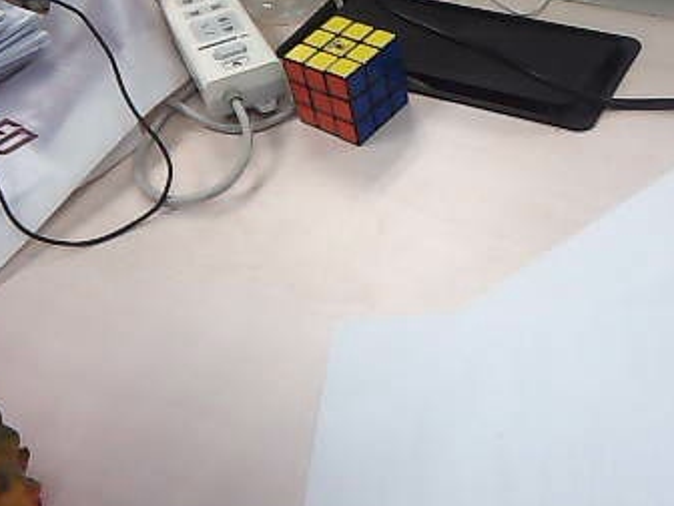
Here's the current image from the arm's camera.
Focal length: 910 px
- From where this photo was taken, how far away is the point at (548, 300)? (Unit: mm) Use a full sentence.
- The distance between the lens and the point at (548, 300) is 502 mm.
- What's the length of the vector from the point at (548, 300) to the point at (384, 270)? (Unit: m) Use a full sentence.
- The point at (384, 270) lies at a distance from the point at (548, 300) of about 0.099 m.
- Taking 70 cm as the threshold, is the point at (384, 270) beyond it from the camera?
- No.
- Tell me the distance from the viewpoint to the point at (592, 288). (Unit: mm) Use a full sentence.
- From the viewpoint of this photo, the point at (592, 288) is 503 mm away.
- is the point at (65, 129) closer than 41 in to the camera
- Yes.
